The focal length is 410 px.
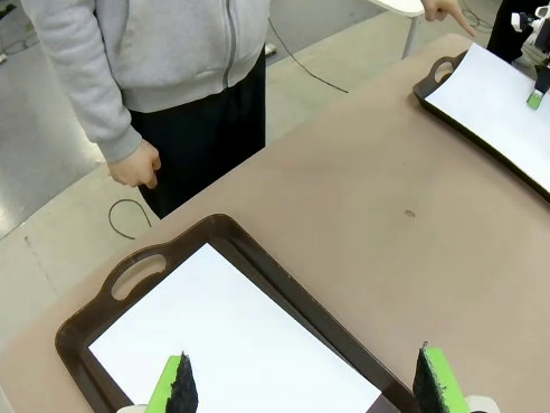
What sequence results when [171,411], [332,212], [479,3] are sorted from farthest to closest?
[479,3] > [332,212] > [171,411]

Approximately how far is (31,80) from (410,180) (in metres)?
2.45

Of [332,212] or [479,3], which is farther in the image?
[479,3]

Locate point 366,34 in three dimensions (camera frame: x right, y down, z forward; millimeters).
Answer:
(584, -1143, 2457)

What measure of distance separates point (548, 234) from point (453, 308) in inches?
9.64

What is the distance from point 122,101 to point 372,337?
499mm

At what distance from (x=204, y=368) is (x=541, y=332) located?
0.47 metres

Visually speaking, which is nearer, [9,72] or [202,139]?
[202,139]

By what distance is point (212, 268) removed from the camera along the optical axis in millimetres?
519

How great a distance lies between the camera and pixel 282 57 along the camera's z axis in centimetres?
227.8

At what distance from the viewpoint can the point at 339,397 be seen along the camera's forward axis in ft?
1.40

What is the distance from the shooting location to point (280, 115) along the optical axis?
2.00 m

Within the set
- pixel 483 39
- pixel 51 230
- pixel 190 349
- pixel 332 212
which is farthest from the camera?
pixel 483 39

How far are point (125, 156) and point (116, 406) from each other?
15.07 inches

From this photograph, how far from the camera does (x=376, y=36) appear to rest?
2.45 m

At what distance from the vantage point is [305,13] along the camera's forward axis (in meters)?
2.48

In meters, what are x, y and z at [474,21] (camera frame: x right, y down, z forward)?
(1.473, -1.421, 2.570)

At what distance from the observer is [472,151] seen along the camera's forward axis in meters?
0.66

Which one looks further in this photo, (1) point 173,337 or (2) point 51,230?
(2) point 51,230

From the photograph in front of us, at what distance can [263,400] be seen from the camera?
425mm

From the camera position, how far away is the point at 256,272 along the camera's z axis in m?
0.52

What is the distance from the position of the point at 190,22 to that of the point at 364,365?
0.53 metres

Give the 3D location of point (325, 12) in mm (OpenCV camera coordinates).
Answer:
(327, -1312, 2508)
